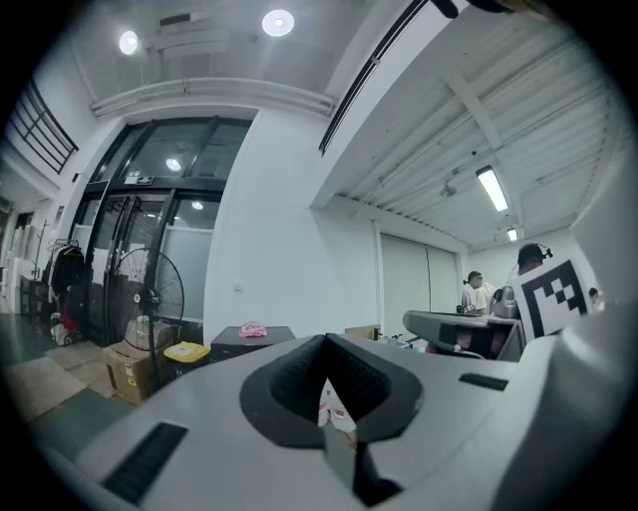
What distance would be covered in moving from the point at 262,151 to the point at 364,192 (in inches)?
66.34

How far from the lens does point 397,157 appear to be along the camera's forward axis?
54.26 inches

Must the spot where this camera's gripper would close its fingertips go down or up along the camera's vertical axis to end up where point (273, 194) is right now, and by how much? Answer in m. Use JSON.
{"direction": "up", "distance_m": 0.901}

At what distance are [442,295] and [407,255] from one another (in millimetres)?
1575

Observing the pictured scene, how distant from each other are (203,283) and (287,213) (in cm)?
144.6

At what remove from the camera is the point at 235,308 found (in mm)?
1476

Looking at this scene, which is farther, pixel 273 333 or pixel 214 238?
pixel 214 238

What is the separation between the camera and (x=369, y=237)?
230.1 cm

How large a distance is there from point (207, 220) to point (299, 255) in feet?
4.895

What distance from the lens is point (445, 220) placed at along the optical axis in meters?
2.450

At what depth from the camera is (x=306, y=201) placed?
6.669 ft

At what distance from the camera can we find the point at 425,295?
276.7cm

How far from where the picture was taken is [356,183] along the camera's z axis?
1890 millimetres

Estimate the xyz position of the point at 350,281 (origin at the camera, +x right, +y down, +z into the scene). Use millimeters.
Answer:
(399, 344, 2021)

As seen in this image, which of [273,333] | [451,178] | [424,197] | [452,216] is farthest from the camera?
[452,216]

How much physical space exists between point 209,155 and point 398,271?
159.42 inches

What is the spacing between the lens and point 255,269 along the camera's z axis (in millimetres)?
1636

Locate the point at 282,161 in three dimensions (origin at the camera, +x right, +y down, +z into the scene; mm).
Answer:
(-591, -1467, 2033)

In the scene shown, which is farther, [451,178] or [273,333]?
[451,178]

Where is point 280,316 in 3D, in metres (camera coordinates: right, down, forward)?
(-0.466, 0.689, 1.625)

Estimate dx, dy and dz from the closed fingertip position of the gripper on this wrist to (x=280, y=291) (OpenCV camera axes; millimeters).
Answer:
(-479, 353, 1573)

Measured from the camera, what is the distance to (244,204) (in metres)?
1.729

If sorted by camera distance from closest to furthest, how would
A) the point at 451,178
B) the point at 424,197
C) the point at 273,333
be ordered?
the point at 273,333, the point at 451,178, the point at 424,197

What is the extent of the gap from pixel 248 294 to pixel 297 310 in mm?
590

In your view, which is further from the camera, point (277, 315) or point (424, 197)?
point (424, 197)

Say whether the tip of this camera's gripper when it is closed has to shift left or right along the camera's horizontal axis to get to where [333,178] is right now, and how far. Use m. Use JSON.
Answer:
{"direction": "right", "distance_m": 0.121}

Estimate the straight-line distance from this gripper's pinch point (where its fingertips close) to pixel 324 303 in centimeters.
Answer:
180.5
